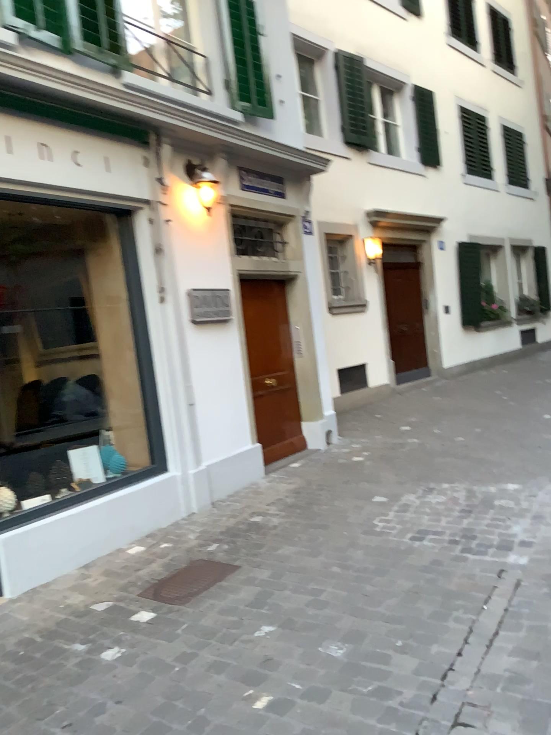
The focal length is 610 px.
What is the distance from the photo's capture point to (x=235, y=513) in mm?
4551

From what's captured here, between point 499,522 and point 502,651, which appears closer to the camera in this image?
point 502,651

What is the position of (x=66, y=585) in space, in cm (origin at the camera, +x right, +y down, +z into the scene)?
(-123, 133, 360)

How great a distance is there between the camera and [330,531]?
398 centimetres

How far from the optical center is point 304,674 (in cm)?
244

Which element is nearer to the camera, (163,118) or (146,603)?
(146,603)

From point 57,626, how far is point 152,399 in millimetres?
1911

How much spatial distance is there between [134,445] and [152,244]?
5.17 feet

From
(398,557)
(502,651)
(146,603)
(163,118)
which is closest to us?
(502,651)

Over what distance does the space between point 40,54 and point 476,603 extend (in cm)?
394

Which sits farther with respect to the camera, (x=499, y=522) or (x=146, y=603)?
(x=499, y=522)

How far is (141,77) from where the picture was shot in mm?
4383

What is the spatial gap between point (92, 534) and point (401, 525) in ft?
6.65

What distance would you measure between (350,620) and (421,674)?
522 millimetres

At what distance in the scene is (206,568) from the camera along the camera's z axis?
3.60 metres

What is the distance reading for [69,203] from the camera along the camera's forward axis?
14.2ft

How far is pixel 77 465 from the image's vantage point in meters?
4.70

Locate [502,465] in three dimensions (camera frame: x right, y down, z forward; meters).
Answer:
(1.86, 0.86, 4.99)

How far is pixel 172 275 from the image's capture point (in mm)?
4789

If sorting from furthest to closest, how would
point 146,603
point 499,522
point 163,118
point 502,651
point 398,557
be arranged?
point 163,118 > point 499,522 > point 398,557 > point 146,603 > point 502,651

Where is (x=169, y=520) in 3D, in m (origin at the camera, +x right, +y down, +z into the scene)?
(-0.78, 1.19, 4.54)

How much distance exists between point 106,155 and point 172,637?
3162mm

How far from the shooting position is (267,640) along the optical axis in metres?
2.73
